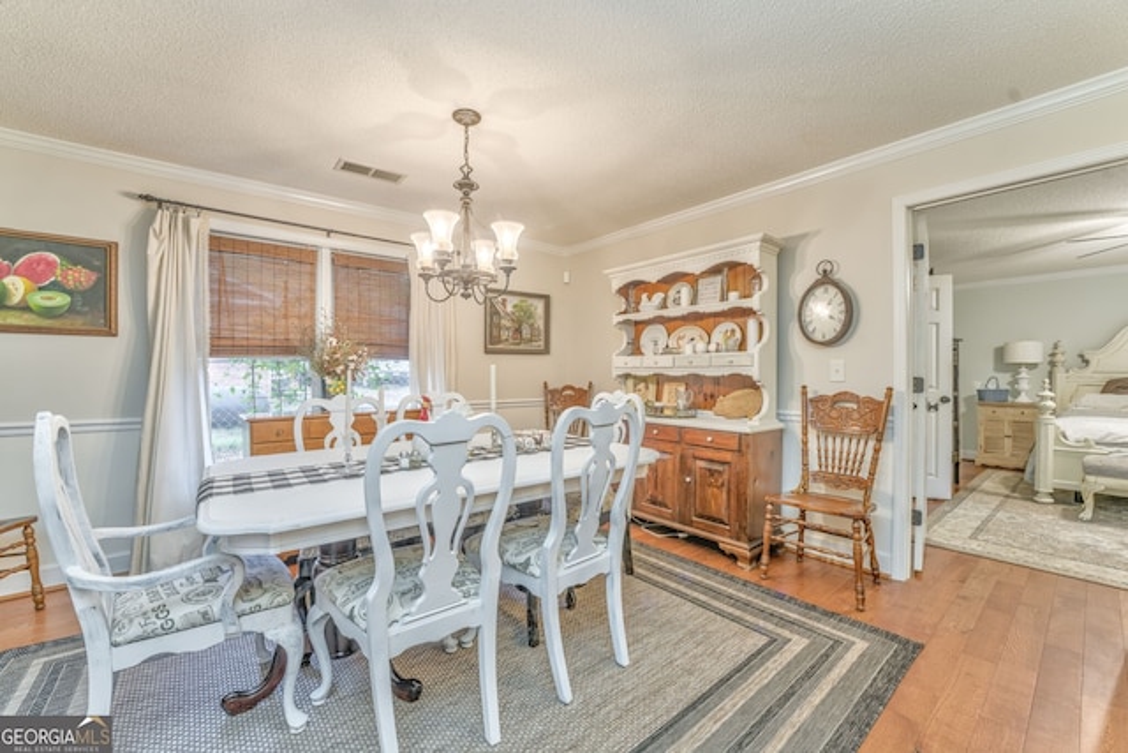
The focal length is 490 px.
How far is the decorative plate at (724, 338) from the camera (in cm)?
370.6
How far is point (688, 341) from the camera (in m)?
4.016
